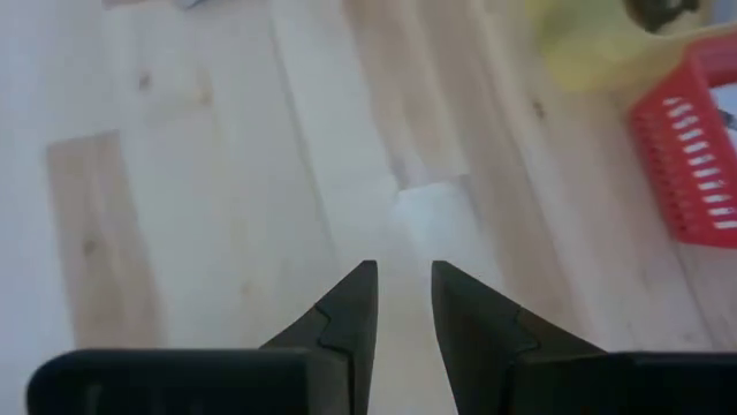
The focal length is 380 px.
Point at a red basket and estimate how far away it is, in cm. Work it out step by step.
Position in the image: (676, 122)
Opposite edges: (682, 62), (682, 240)
Size in pixels = 240 - 62 = 178 px
Real size ≈ 10.0 cm
Distance from the camera = focal length * real size / size in pixels = 380 * 10.0 / 178 = 21.3 cm
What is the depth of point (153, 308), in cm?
18.7
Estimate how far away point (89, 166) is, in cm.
19.5
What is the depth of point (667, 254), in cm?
22.6
